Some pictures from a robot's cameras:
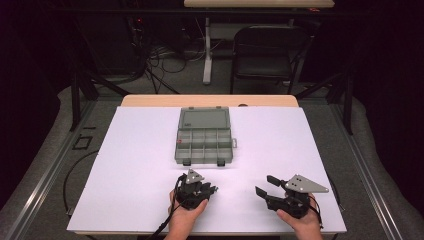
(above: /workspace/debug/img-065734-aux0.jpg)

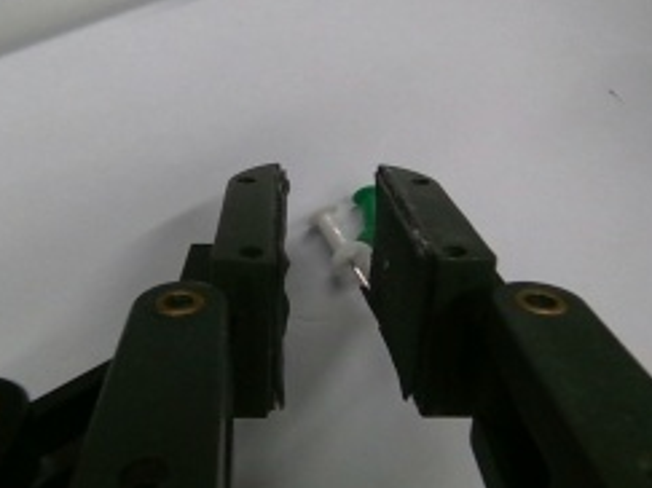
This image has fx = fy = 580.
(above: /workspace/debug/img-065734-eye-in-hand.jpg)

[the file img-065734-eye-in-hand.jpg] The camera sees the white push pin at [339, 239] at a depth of 0.118m.
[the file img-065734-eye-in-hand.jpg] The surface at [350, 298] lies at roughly 0.117m from the camera.
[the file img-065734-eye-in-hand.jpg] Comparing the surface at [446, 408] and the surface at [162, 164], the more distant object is the surface at [162, 164].
